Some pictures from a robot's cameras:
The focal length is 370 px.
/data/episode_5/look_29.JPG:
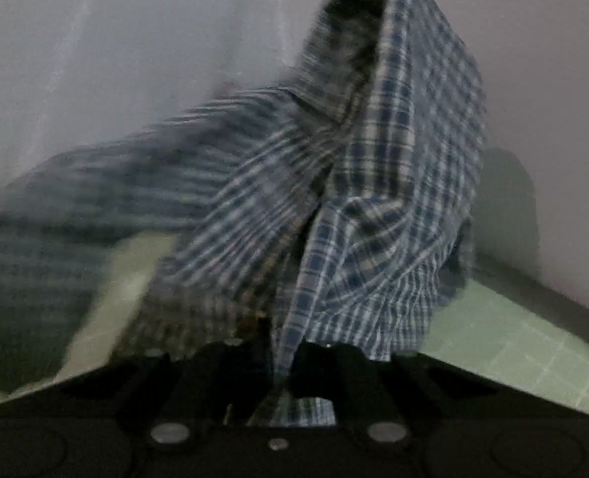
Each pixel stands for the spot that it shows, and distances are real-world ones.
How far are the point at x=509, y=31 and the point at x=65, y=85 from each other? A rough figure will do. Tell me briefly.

That's roughly 549 millimetres.

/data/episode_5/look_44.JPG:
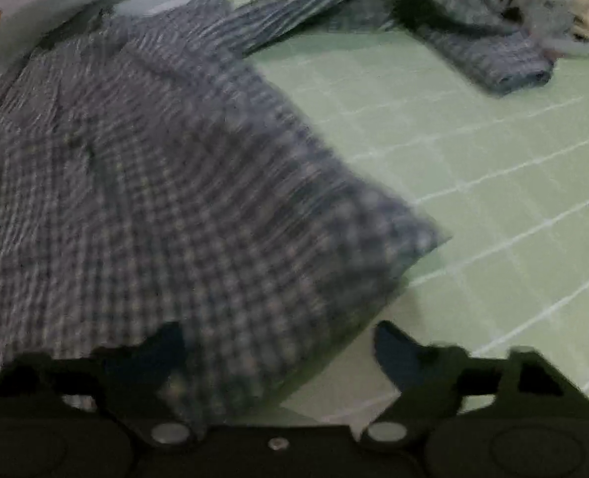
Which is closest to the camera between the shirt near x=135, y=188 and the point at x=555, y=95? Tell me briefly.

The shirt near x=135, y=188, it seems.

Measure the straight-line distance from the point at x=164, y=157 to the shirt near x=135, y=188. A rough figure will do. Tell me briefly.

Around 32 millimetres, point to point.

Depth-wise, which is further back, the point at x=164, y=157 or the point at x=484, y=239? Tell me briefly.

The farther one is the point at x=164, y=157.

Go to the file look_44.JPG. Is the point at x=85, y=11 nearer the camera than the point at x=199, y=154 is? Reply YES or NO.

NO

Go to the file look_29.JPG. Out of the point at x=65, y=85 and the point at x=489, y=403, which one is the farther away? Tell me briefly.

The point at x=65, y=85 is further.

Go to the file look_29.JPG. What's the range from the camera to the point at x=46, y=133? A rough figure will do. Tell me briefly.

It's roughly 412 millimetres from the lens.

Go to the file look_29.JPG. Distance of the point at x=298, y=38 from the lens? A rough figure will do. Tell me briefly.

Somewhere near 550 millimetres.

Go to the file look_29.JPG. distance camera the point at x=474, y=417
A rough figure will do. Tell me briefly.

It's about 58 millimetres away.

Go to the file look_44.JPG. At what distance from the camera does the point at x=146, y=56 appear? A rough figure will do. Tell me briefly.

332 millimetres, roughly.

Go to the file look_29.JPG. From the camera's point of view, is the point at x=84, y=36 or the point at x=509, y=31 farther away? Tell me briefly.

The point at x=84, y=36 is the more distant one.

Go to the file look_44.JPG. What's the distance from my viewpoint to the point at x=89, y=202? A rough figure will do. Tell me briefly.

It's about 216 millimetres away.

